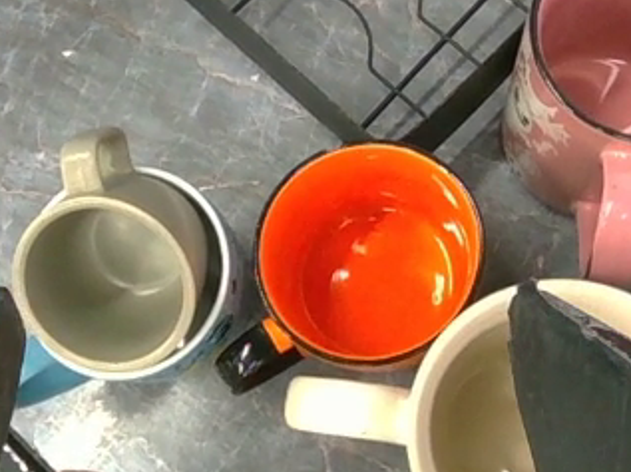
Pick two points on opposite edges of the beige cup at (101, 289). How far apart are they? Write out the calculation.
Actual size ~ 7.4 cm
Edges: (68, 361), (154, 177)
Size in the image = sqrt((154 - 68)**2 + (361 - 177)**2) = 203 px
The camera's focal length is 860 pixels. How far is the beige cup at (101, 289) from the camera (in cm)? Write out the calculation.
Distance = focal length * actual size / size in the image = 860 * 7.4 / 203 = 31.3 cm
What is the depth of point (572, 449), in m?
0.118
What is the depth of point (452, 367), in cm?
26.9
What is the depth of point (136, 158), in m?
0.447
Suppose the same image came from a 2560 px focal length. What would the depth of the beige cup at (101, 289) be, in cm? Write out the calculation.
Distance = focal length * actual size / size in the image = 2560 * 7.4 / 203 = 93.3 cm
